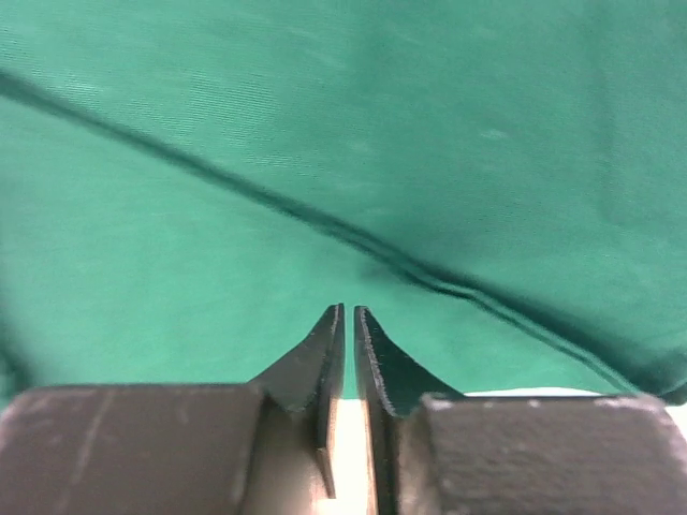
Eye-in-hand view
[INFO] closest to lens, the spot at (x=97, y=150) or the spot at (x=174, y=274): spot at (x=97, y=150)
[INFO] the spot at (x=25, y=181) depth (centimetres): 16.1
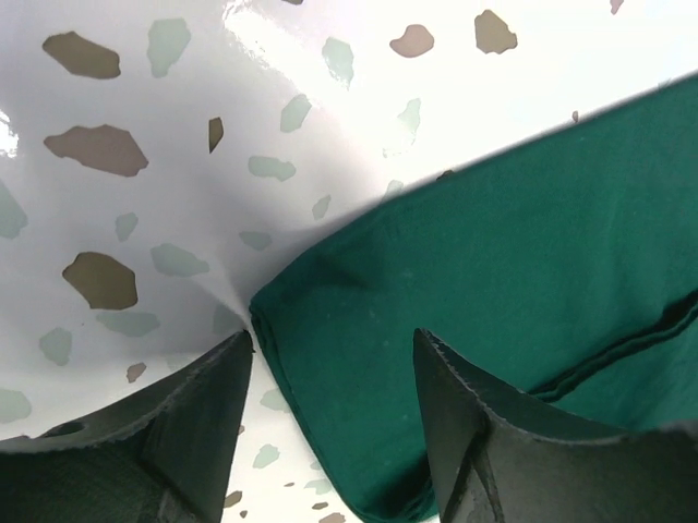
[INFO] closest to lens, the spot at (x=458, y=277) or the spot at (x=369, y=260): spot at (x=369, y=260)
[INFO] the spot at (x=360, y=318) depth (centimetres): 16.4
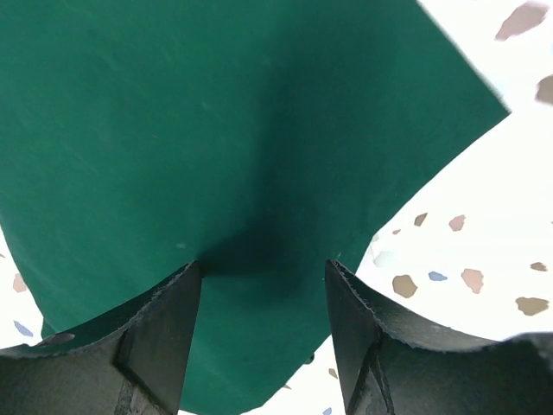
[INFO] closest to lens, the spot at (x=446, y=235) or the spot at (x=168, y=130): spot at (x=168, y=130)
[INFO] the spot at (x=387, y=46) depth (centimetres): 15.0
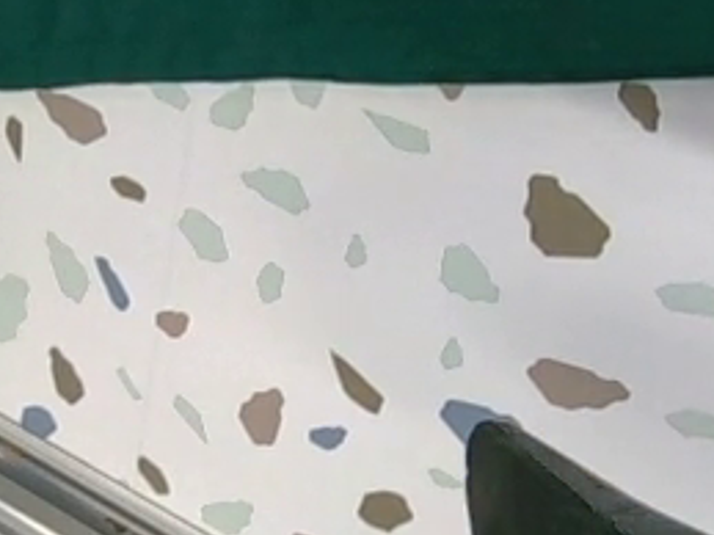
[INFO] closest to lens, the spot at (x=125, y=186) or the spot at (x=81, y=486): spot at (x=125, y=186)
[INFO] the spot at (x=28, y=246) depth (centimetres): 29.3
